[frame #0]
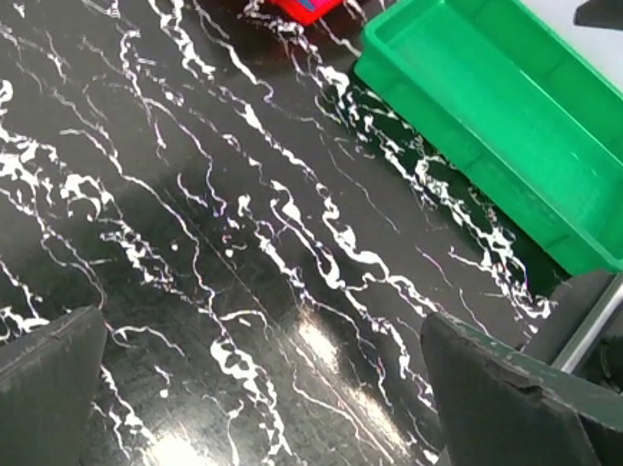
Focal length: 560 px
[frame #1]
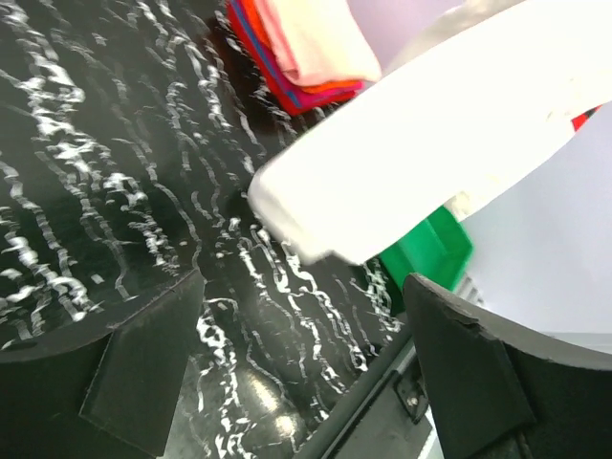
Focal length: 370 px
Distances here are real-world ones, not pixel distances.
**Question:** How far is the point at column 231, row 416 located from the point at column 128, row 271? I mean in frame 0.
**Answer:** 0.145 m

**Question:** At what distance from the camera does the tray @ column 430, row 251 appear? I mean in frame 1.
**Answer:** 0.806 m

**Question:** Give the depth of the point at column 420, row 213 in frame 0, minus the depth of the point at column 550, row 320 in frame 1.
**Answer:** -0.212 m

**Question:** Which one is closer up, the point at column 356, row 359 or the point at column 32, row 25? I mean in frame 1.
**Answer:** the point at column 32, row 25

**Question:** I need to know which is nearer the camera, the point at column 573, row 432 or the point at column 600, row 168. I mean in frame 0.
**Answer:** the point at column 573, row 432

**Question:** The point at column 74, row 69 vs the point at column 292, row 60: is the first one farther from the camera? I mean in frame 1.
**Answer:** no

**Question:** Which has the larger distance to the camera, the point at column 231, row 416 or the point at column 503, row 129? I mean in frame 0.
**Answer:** the point at column 503, row 129

